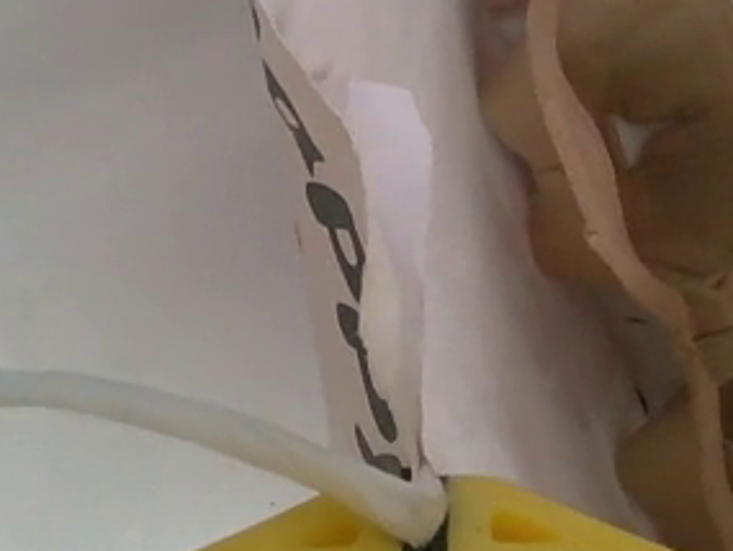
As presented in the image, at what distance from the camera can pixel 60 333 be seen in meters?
0.29

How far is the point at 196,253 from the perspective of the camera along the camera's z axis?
0.992 ft

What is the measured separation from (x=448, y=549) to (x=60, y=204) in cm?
23.9

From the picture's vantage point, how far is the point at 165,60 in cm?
30.0

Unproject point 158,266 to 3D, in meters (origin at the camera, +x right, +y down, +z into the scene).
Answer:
(-0.061, -0.003, 0.300)

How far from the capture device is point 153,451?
29.9cm

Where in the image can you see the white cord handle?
[101,402]

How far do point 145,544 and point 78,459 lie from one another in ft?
0.10

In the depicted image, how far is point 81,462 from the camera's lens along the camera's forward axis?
0.969 ft

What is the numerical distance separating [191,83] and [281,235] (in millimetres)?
53

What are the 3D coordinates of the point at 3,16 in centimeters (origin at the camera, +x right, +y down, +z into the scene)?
(-10.5, -7.5, 29.1)

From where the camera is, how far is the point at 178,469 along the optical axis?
0.986ft

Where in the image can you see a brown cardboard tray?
(667, 178)

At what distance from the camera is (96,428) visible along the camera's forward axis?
0.972ft

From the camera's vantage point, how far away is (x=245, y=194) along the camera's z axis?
30.5cm

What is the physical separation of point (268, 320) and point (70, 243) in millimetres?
61
